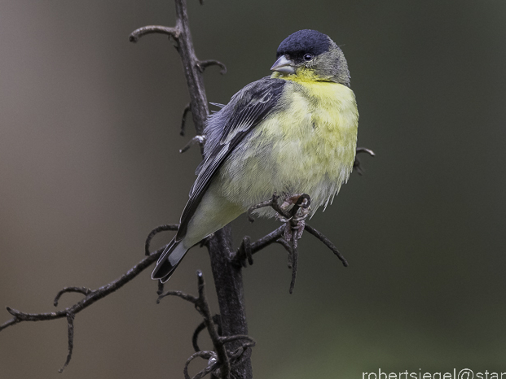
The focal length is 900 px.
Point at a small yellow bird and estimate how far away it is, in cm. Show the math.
Location: (274, 142)
Endpoints: (156, 276), (345, 59)
Span in the image = sqrt((345 - 156)**2 + (276 - 59)**2) = 288 px
Actual span ~ 10.0 cm
Distance from the camera = focal length * actual span / span in the image = 900 * 10.0 / 288 = 31.2 cm
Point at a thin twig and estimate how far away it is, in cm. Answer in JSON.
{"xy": [77, 306], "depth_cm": 27.0}
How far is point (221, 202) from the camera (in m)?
0.314
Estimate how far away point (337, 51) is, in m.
0.333
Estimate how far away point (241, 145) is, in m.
0.313
